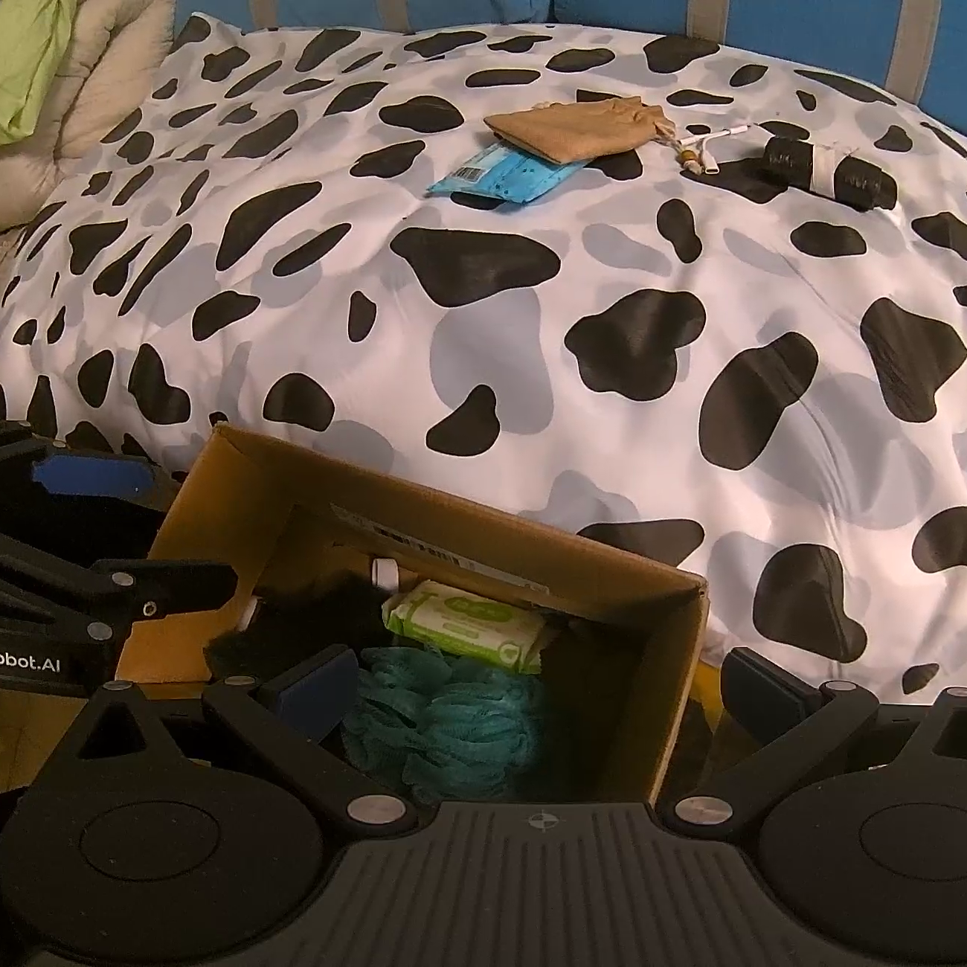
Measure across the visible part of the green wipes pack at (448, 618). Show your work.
Real span: about 10.2 cm
Edge pixels: (386, 600), (545, 648)
Span in pixels = sqrt((545 - 386)^2 + (648 - 600)^2) = 166 px
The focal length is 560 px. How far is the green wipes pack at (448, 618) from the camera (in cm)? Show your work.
Distance from the camera = focal length * real span / span in pixels = 560 * 10.2 / 166 = 34.4 cm
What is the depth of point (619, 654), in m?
0.281
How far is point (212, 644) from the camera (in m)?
0.282
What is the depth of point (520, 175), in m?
0.315
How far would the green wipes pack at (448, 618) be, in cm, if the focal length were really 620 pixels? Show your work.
Distance from the camera = focal length * real span / span in pixels = 620 * 10.2 / 166 = 38.1 cm
